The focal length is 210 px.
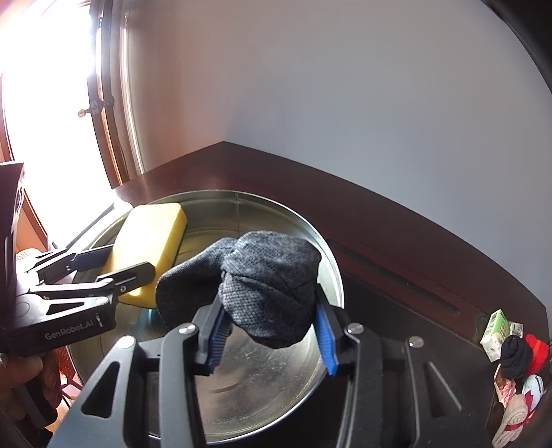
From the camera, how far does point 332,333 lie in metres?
0.074

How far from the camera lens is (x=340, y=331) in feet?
0.245

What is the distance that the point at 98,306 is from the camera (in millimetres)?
81

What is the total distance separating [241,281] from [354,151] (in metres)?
0.416

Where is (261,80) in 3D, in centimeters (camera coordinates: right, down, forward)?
(-2.3, -38.6, 42.0)

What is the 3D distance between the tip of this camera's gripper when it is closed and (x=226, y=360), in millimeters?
94

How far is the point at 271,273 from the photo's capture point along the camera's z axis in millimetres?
97

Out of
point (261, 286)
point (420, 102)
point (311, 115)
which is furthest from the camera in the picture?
point (311, 115)

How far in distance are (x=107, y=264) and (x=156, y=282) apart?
0.207 ft

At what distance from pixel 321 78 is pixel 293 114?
11.6cm

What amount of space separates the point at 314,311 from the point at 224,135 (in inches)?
24.90

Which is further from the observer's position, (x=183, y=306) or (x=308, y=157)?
(x=308, y=157)

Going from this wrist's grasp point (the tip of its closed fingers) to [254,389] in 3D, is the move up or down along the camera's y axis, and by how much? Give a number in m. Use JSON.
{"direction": "down", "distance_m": 0.095}

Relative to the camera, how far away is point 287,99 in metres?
0.418

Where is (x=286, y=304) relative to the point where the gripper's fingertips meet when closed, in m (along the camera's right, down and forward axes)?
(0.006, -0.005, -0.035)

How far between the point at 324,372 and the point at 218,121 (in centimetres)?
67.8

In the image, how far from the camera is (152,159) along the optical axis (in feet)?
3.285

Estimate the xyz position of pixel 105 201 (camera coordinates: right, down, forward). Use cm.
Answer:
(-33.9, -7.0, 32.9)

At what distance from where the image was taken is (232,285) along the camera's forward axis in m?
0.097

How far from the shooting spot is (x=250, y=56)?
0.387 metres

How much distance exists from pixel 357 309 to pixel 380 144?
329 millimetres

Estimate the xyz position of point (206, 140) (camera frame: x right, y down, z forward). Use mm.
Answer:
(-226, -332, 661)

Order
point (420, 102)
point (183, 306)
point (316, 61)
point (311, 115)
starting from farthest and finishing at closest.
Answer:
1. point (311, 115)
2. point (316, 61)
3. point (420, 102)
4. point (183, 306)

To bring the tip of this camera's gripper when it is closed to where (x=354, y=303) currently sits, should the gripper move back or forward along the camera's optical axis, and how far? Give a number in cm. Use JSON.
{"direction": "forward", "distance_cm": 9.5}

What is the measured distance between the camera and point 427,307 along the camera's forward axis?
213 millimetres

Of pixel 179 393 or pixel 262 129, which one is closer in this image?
pixel 179 393
